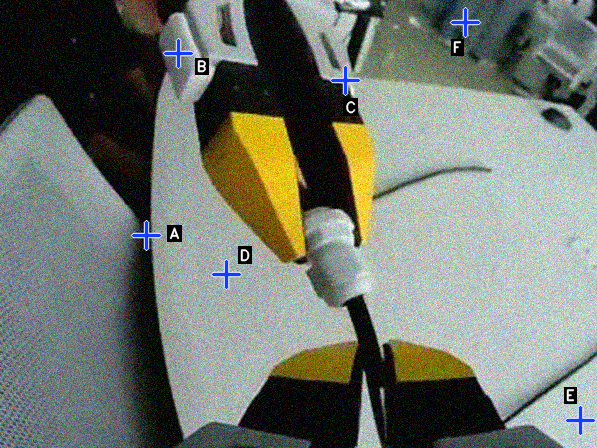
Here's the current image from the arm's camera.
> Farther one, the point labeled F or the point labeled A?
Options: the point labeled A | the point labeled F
the point labeled F
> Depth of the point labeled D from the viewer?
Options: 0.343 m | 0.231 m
0.343 m
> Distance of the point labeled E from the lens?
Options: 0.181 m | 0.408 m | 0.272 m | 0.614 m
0.272 m
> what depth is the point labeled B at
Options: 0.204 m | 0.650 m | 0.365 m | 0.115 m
0.115 m
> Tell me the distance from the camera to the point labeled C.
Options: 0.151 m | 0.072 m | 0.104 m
0.151 m
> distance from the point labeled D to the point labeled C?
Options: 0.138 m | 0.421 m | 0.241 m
0.241 m
